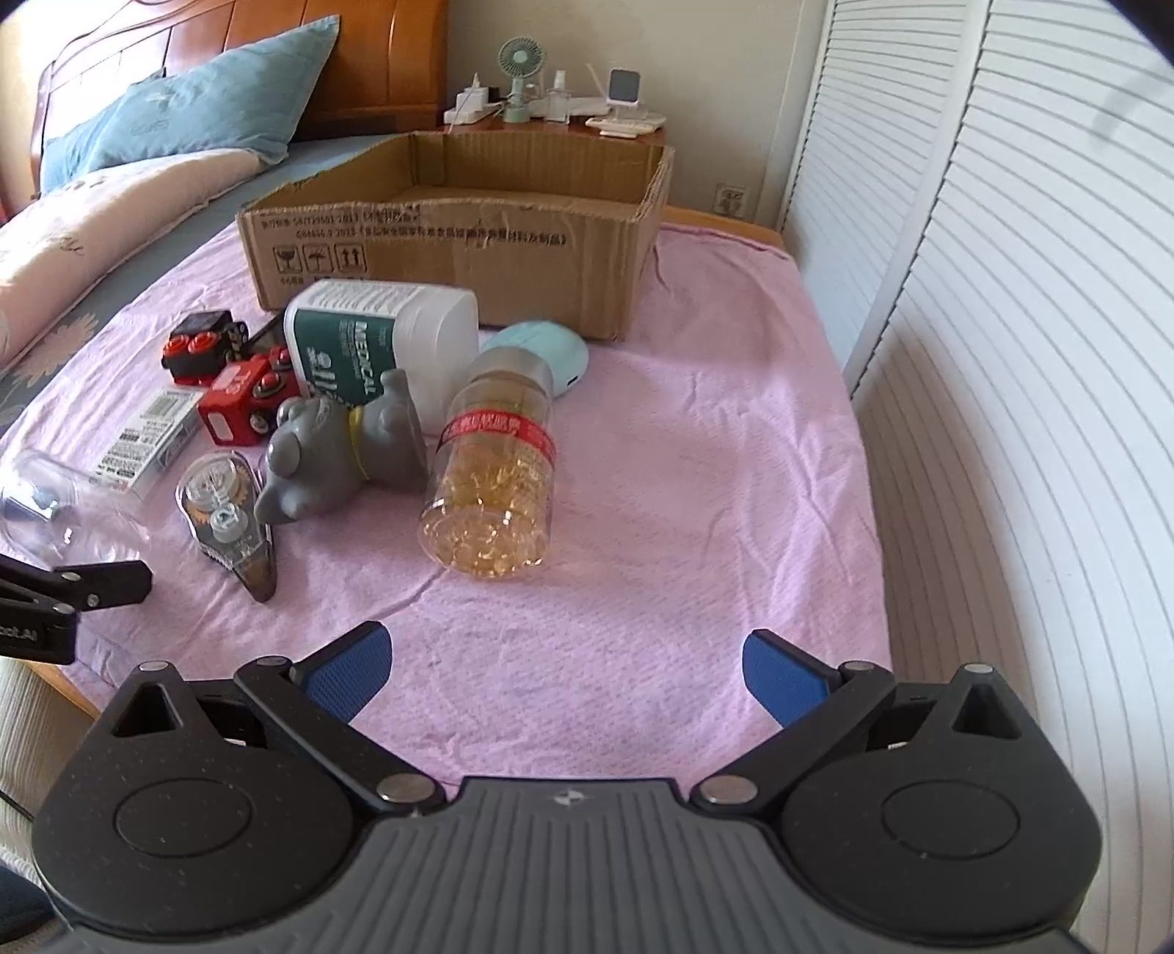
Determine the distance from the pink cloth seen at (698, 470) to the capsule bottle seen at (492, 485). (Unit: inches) 4.2
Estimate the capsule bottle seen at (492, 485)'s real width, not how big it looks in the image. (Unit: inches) 1.7
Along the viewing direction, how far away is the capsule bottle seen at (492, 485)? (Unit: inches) 7.1
